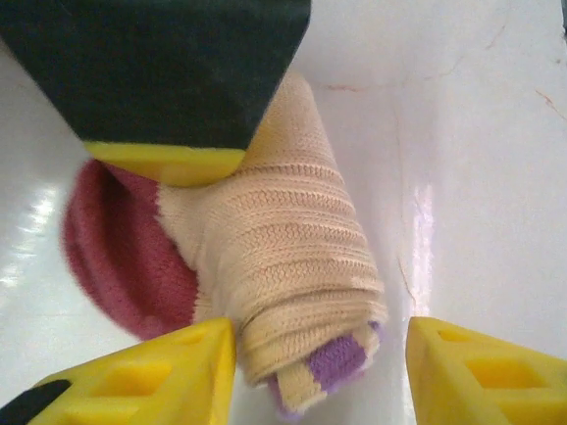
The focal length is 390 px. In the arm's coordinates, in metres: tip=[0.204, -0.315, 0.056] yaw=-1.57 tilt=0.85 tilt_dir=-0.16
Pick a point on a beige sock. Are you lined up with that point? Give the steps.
Beige sock: at (294, 255)
Where the gripper would land if lowered straight down: (320, 338)
Offset right in the image ≈ -0.008 m
Offset up in the image ≈ 0.019 m
Image right, in the arm's axes = (cos(yaw), sin(yaw)) = (cos(-1.57), sin(-1.57)) = (0.001, -1.000)
Image up, in the arm's axes = (-sin(yaw), cos(yaw)) = (1.000, 0.001)
Move = offset right · image right + offset up · image up = -0.008 · (0.001, -1.000) + 0.019 · (1.000, 0.001) = (0.019, 0.008) m
Target = tip + move = (0.204, -0.315) + (0.019, 0.008) = (0.223, -0.307) m
Length of the move = √(0.019² + 0.008²) = 0.021 m
Lined up (within 0.02 m)? 0.021 ≥ 0.02, so no
